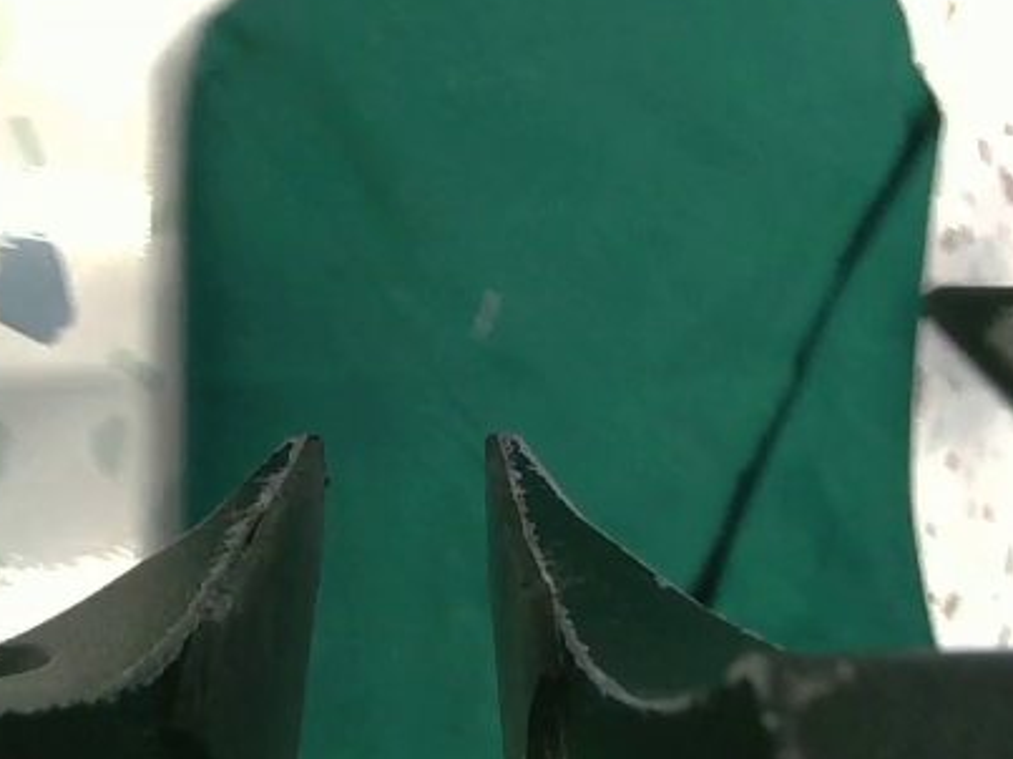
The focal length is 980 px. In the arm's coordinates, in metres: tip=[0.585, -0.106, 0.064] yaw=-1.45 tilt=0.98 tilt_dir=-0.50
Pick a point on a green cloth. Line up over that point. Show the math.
Green cloth: at (549, 136)
Where the gripper would land: (259, 404)
Offset right in the image ≈ 0.076 m
Offset up in the image ≈ 0.052 m
Image right, in the arm's axes = (cos(yaw), sin(yaw)) = (cos(-1.45), sin(-1.45)) = (0.121, -0.993)
Image up, in the arm's axes = (-sin(yaw), cos(yaw)) = (0.993, 0.121)
Move = offset right × image right + offset up × image up = 0.076 × (0.121, -0.993) + 0.052 × (0.993, 0.121) = (0.061, -0.069) m
Goal = tip + move = (0.585, -0.106) + (0.061, -0.069) = (0.646, -0.175) m
Distance to move = √(0.061² + (-0.069)²) = 0.092 m
Lined up to begin with (within 0.02 m)? 0.092 ≥ 0.02, so no
